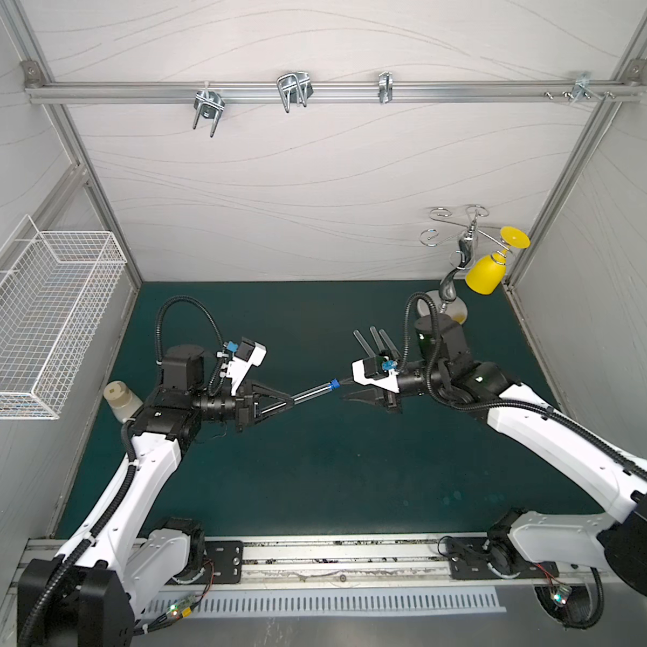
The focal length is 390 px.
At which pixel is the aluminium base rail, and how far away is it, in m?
(274, 565), 0.759 m
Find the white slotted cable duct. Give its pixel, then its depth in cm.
(167, 605), 69.9 cm
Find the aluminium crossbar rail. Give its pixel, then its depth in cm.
(33, 91), 77.8 cm
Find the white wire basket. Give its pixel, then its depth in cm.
(4, 349), 67.7 cm
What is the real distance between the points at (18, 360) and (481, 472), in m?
0.933
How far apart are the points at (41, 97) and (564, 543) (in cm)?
119.9
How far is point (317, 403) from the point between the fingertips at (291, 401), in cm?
4.6
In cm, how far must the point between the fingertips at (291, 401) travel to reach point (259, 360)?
10.0
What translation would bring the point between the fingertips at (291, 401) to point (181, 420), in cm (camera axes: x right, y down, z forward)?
-15.3, 0.1, -12.3
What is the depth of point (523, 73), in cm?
82.5
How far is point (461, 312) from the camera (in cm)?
115.1
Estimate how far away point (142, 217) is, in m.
1.073
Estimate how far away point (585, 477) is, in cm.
46.4
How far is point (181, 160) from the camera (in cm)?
95.8
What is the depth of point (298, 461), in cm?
87.7
